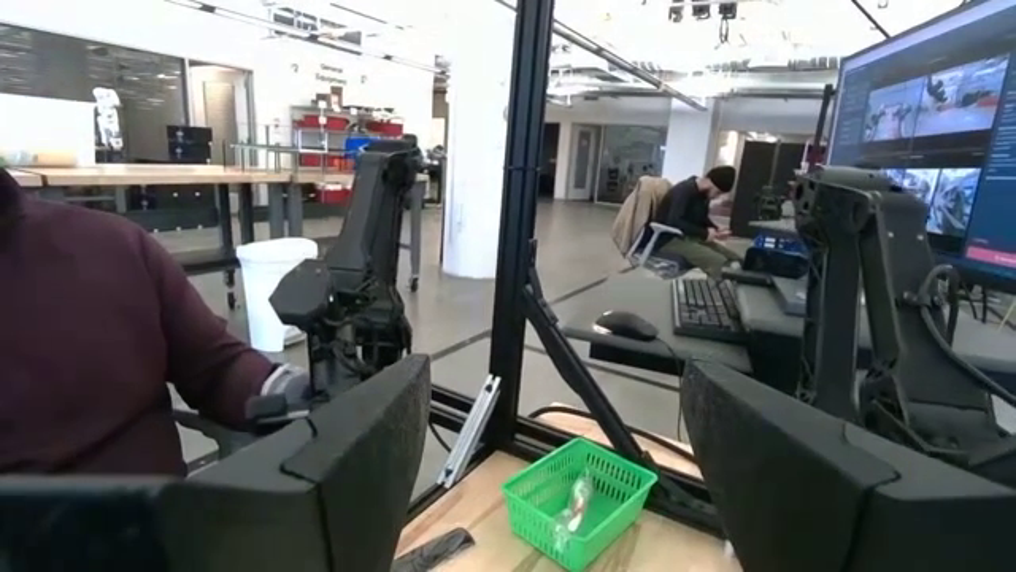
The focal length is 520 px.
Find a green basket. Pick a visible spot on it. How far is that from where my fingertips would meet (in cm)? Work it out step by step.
Where the fingertips would meet: pixel (558, 375), depth ~ 10.9 cm
Green basket: pixel (537, 490), depth ~ 58.8 cm
Forward = object depth - fingertip depth = 58.8 - 10.9 = 47.9 cm
Right of the fingertips ~ 2.2 cm
Down from the fingertips ~ 21.2 cm
Total distance = sqrt(forward**2 + right**2 + down**2) = sqrt(47.9**2 + 2.2**2 + 21.2**2) = 52.4 cm
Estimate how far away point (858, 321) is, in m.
0.502
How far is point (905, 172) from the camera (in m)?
0.907
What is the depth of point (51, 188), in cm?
219.8
